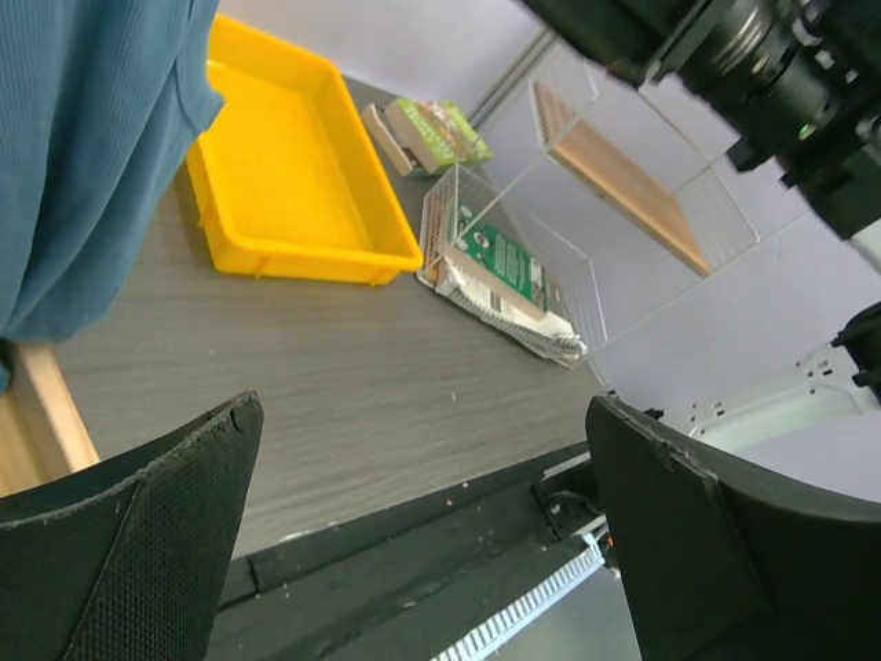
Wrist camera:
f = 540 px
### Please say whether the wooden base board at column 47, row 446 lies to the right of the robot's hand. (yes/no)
No.

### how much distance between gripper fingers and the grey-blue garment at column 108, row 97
Approx. 17.5 centimeters.

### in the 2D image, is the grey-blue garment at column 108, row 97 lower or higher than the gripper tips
Higher.

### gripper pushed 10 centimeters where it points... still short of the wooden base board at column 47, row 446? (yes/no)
No.

